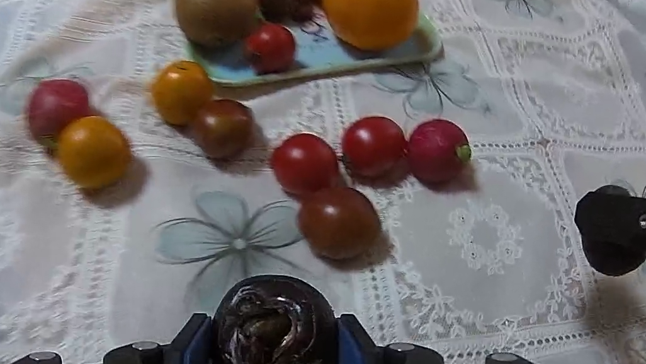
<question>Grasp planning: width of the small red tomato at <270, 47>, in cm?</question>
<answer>Roughly 3.3 centimetres.</answer>
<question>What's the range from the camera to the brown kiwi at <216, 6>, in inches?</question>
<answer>Roughly 11.3 inches.</answer>
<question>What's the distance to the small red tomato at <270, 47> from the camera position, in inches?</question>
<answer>Roughly 11.3 inches.</answer>
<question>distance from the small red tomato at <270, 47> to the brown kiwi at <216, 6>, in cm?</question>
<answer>Roughly 4.8 centimetres.</answer>
